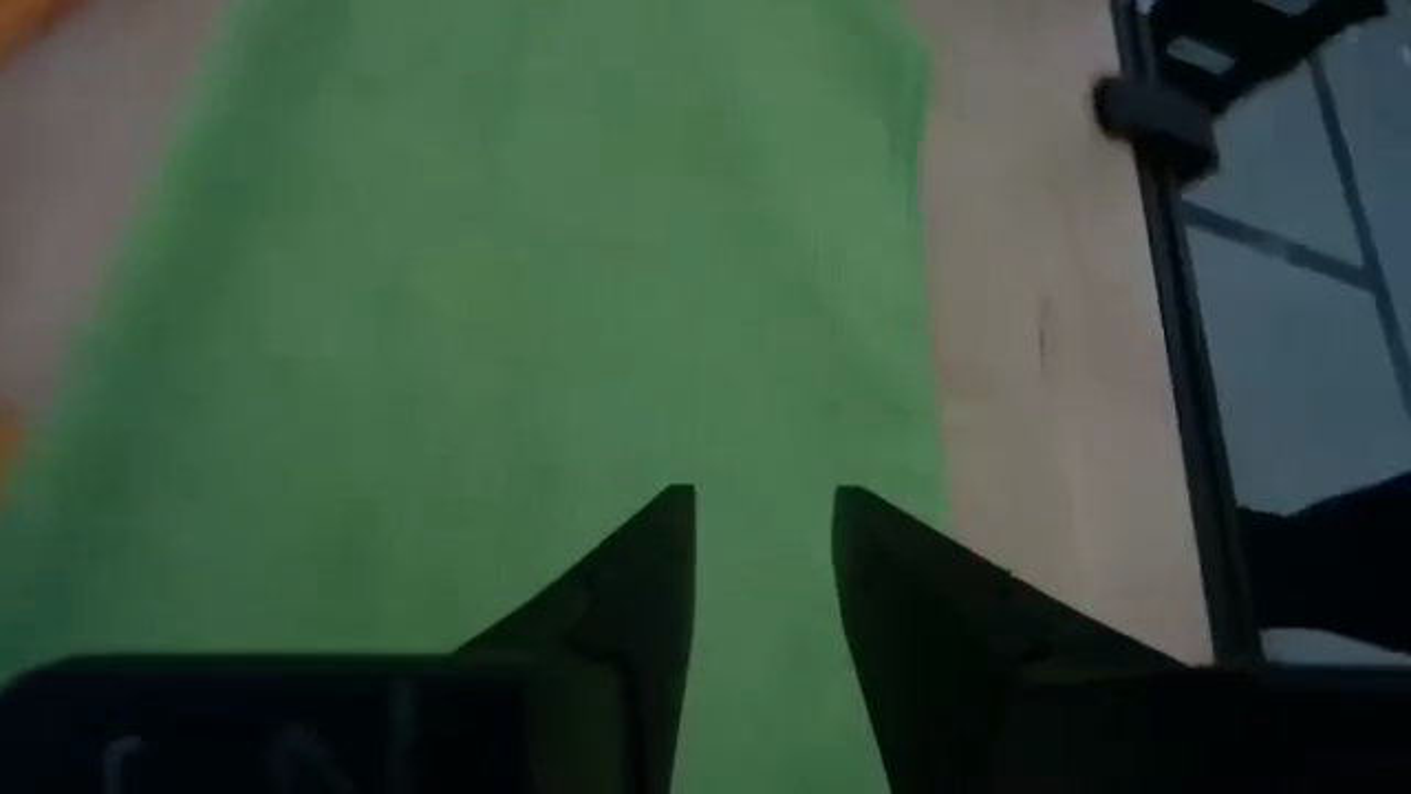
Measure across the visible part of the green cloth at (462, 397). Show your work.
Real size ~ 19.8 cm
Edges: (65, 397), (933, 397)
Size in the image = 933 - 65 = 868 px
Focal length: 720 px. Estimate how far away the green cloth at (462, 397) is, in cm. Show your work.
Depth = focal length * real size / size in the image = 720 * 19.8 / 868 = 16.4 cm
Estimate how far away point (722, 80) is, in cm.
21.3
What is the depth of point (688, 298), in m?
0.185
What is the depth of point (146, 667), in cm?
3.5
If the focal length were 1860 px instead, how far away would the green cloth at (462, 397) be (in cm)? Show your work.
Depth = focal length * real size / size in the image = 1860 * 19.8 / 868 = 42.4 cm
